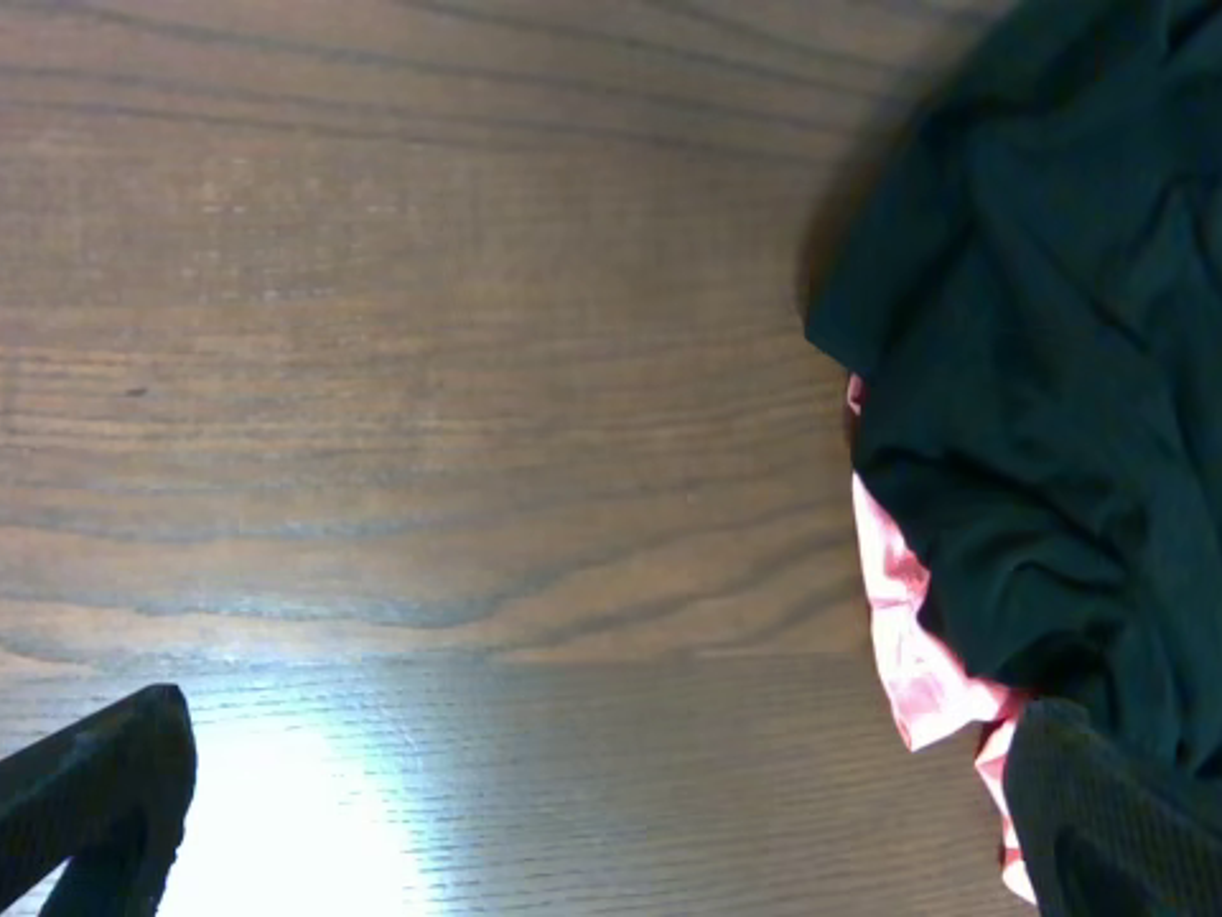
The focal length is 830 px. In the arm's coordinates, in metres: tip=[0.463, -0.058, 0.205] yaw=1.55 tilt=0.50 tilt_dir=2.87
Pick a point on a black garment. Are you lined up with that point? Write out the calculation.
Black garment: at (1139, 383)
Going straight down, the gripper lands at: (522, 580)
Gap right in the picture ≈ 0.220 m
Gap up in the picture ≈ 0.073 m
Picture right, in the arm's axes = (cos(yaw), sin(yaw)) = (cos(1.55), sin(1.55)) = (0.021, 1.000)
Picture up, in the arm's axes = (-sin(yaw), cos(yaw)) = (-1.000, 0.021)
Move = gap right · picture right + gap up · picture up = 0.220 · (0.021, 1.000) + 0.073 · (-1.000, 0.021) = (-0.068, 0.222) m
New position = tip + move = (0.463, -0.058) + (-0.068, 0.222) = (0.395, 0.164) m
Length of the move = √((-0.068)² + 0.222²) = 0.232 m
Lined up (within 0.02 m)? 0.232 ≥ 0.02, so no
